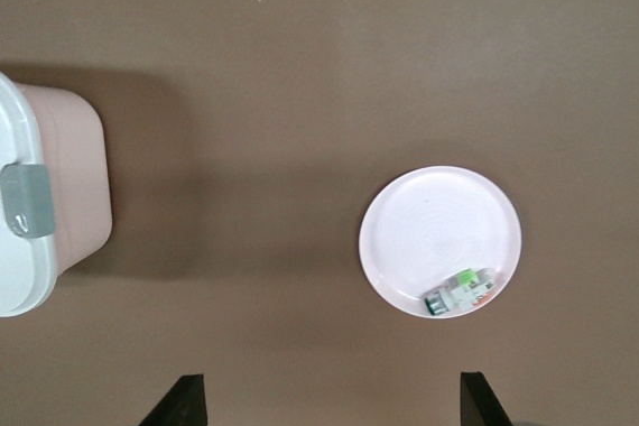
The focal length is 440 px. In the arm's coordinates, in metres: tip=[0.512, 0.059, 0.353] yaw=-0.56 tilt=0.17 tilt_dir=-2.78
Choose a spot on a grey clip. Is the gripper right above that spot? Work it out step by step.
Grey clip: pixel (25, 203)
Where the gripper would land: (379, 201)
Offset right in the picture ≈ -0.301 m
Offset up in the picture ≈ 0.027 m
Picture right, in the arm's axes = (cos(yaw), sin(yaw)) = (cos(-0.56), sin(-0.56)) = (0.847, -0.531)
Picture up, in the arm's axes = (-sin(yaw), cos(yaw)) = (0.531, 0.847)
Move = offset right * picture right + offset up * picture up = -0.301 * (0.847, -0.531) + 0.027 * (0.531, 0.847) = (-0.241, 0.183) m
Target = tip + move = (0.512, 0.059) + (-0.241, 0.183) = (0.271, 0.242) m
Length of the move = sqrt((-0.241)^2 + 0.183^2) = 0.303 m
Lined up (within 0.02 m)? 0.303 >= 0.02, so no
